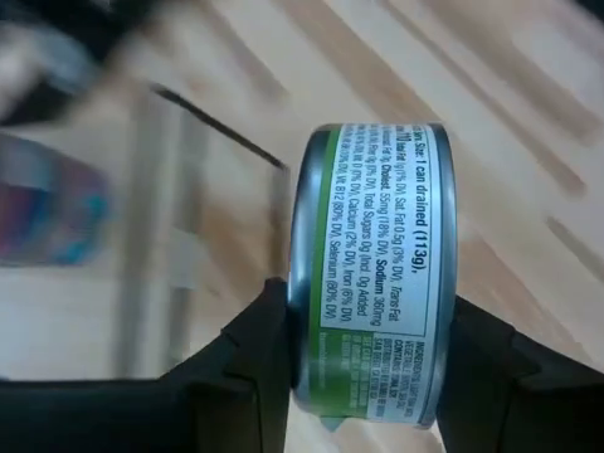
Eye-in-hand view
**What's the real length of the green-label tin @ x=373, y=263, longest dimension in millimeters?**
Best guess, 70 millimeters.

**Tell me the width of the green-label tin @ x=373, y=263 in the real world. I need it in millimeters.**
Something like 33 millimeters.

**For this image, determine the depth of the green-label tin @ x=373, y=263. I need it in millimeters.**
About 80 millimeters from the camera.

